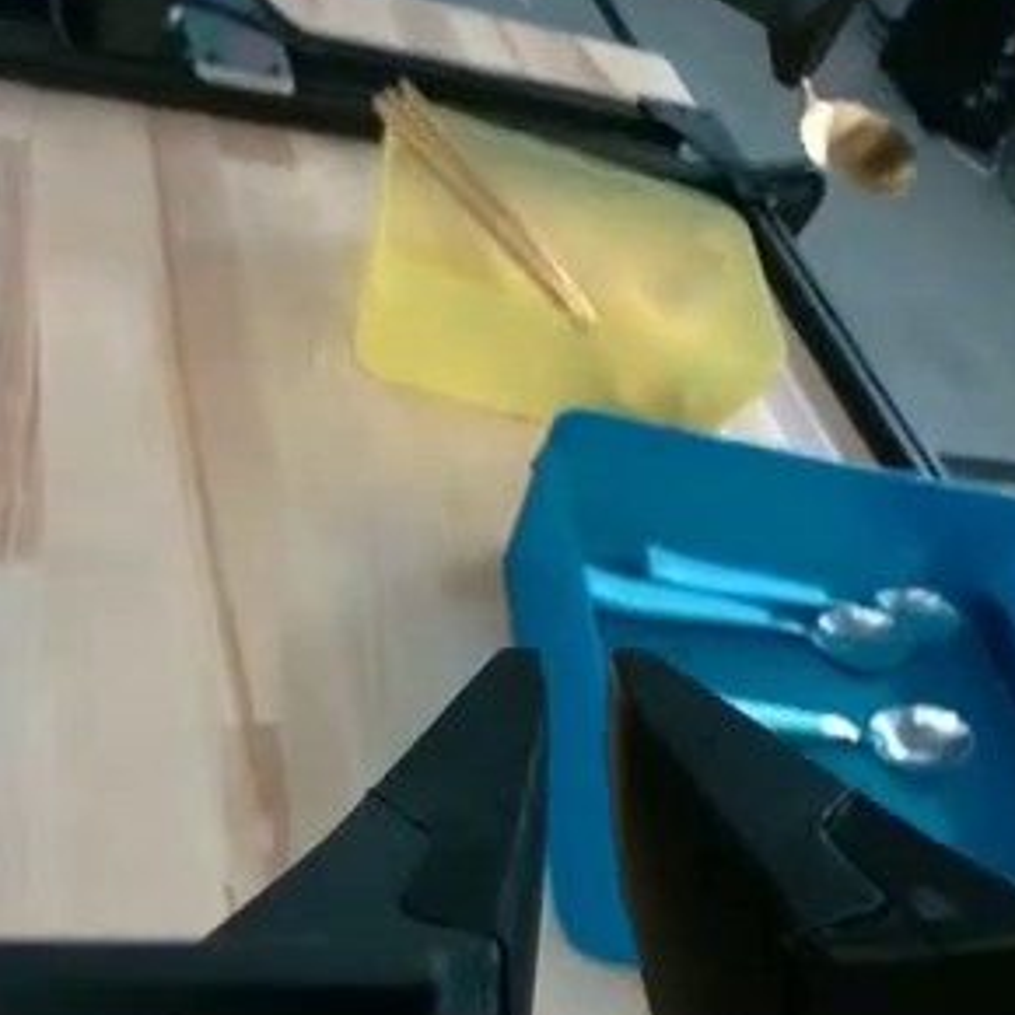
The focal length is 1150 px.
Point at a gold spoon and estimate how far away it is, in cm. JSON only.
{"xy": [859, 148], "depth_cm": 46.8}
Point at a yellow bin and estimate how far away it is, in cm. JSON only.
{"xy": [470, 334], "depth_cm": 47.2}
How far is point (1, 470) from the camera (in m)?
0.390
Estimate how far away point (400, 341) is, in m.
0.475
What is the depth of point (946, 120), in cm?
335.4
